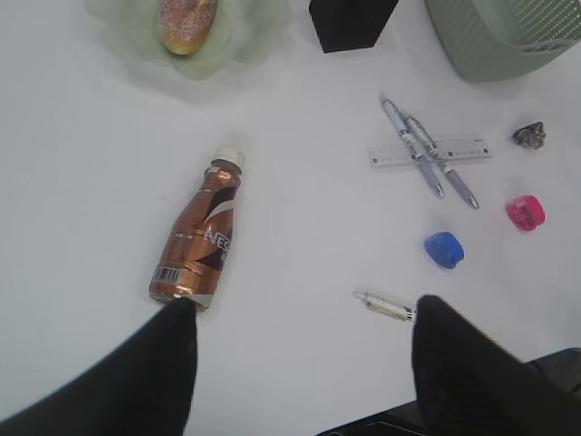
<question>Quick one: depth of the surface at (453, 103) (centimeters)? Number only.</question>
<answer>62.0</answer>
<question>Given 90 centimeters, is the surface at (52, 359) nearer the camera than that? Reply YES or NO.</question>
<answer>YES</answer>
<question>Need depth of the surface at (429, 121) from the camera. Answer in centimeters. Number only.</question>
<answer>60.2</answer>
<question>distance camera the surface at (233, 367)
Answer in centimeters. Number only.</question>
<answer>46.0</answer>
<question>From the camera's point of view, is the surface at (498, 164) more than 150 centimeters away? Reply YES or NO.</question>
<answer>NO</answer>
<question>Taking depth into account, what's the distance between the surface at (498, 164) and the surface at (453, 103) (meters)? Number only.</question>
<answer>0.098</answer>
